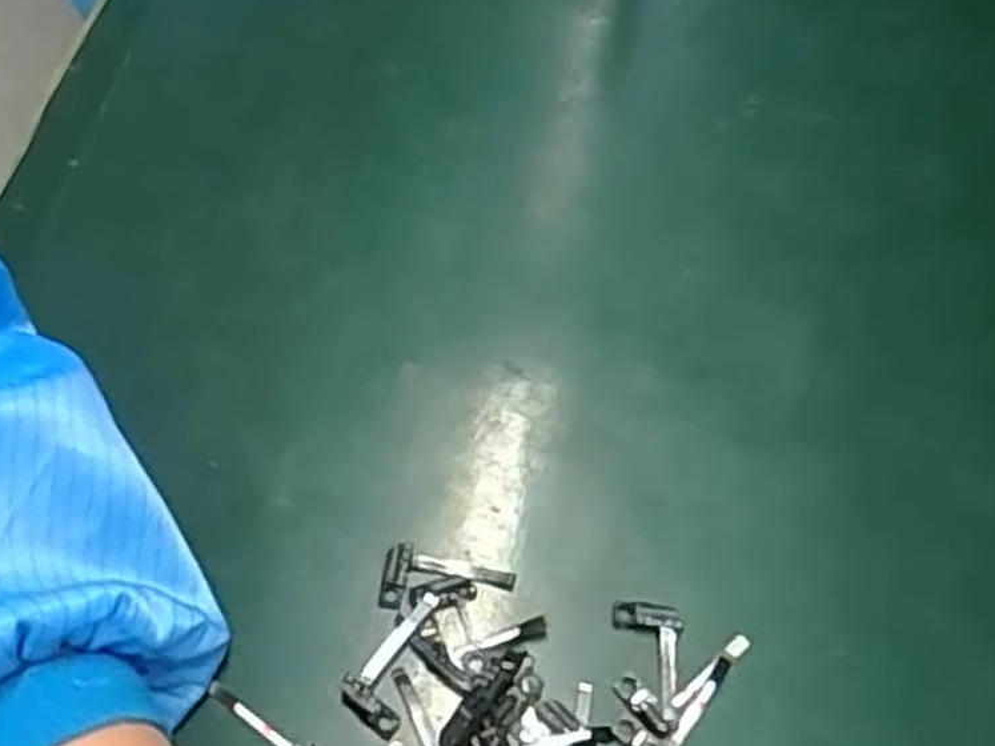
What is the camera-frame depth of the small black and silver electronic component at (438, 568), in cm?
28.7
